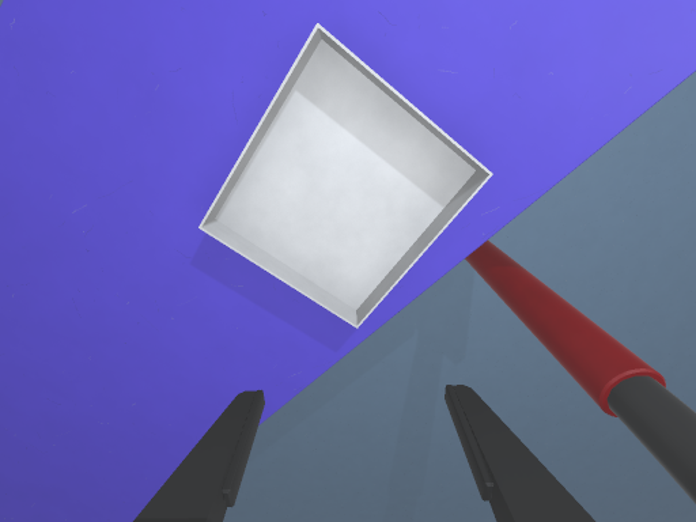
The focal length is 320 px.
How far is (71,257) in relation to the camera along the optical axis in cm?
40.1

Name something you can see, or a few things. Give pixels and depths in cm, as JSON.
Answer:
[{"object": "tray", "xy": [341, 184], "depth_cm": 36.2}]

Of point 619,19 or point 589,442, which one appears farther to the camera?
point 589,442

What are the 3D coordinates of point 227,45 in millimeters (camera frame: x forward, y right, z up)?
(316, -118, 212)

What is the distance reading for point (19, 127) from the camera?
34.5 centimetres

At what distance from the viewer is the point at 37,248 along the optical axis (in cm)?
39.6

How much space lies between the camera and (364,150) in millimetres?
349

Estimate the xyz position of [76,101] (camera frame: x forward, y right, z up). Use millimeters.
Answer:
(335, -283, 167)

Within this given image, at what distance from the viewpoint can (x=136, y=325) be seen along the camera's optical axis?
43.7 centimetres

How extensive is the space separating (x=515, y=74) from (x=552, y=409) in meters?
1.817

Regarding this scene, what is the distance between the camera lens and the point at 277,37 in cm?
31.3

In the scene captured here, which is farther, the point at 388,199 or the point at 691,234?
the point at 691,234

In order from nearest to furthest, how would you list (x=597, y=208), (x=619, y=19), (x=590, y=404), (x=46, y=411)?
(x=619, y=19) < (x=46, y=411) < (x=597, y=208) < (x=590, y=404)

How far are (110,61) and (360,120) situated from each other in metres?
0.257

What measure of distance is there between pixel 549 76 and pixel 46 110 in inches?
20.58

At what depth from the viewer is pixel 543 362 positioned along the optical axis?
150.9 cm

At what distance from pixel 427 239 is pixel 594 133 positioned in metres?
0.209

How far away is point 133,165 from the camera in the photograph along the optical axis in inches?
14.12
